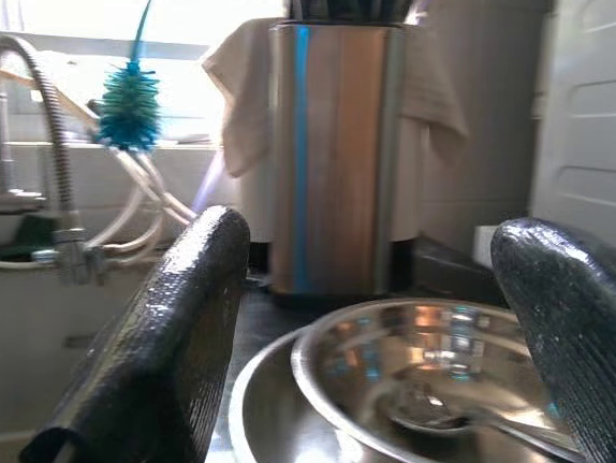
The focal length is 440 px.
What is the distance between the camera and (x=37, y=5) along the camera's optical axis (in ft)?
1.835

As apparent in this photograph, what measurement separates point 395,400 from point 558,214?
1.114 feet

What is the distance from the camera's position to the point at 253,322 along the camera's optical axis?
1.130 ft

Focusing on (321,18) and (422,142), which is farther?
(422,142)

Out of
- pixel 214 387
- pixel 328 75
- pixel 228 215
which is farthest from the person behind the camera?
pixel 328 75

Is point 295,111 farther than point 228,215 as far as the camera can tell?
Yes

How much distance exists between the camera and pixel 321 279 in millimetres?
375

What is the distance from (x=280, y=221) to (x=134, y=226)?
25.4cm

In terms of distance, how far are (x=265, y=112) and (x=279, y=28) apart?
3.74 inches

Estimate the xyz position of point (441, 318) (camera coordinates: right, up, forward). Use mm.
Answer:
(76, -49, 246)

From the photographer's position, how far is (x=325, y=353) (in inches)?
8.62

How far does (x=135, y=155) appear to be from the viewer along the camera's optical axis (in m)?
0.436

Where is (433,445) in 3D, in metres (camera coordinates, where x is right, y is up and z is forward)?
(0.059, -0.100, 0.204)

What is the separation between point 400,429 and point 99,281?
1.056 ft

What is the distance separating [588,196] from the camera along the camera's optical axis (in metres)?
0.424

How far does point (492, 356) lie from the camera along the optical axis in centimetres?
22.9

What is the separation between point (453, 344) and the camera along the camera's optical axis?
0.239m

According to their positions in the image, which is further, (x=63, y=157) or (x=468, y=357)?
(x=63, y=157)

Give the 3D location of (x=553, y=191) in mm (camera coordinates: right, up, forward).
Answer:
(266, 43, 465)

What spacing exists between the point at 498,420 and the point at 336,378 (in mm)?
80

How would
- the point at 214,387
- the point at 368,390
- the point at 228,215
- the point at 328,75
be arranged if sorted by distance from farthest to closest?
the point at 328,75, the point at 368,390, the point at 228,215, the point at 214,387

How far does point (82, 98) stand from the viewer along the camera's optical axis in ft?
1.719

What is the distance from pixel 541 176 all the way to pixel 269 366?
406mm
